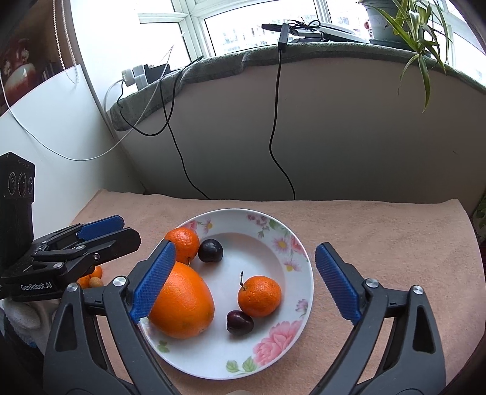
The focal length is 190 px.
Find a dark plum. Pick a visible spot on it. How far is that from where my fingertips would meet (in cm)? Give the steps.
Where the fingertips would meet: pixel (245, 243), depth ≈ 12.9 cm
Dark plum: pixel (210, 251), depth ≈ 19.1 cm
Forward = object depth − fingertip depth = 19.1 − 12.9 = 6.2 cm
Right of the fingertips ≈ -3.8 cm
Down from the fingertips ≈ 2.7 cm
Total distance = √(forward² + right² + down²) = √(6.2² + (-3.8)² + 2.7²) = 7.8 cm
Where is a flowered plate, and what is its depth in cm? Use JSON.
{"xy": [257, 243], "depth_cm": 19.3}
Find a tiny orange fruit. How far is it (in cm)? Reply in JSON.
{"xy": [260, 294], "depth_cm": 13.2}
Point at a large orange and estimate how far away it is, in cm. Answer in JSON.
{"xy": [183, 310], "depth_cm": 11.4}
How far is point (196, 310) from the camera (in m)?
0.119
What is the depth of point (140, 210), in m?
0.315
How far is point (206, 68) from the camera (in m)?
0.278
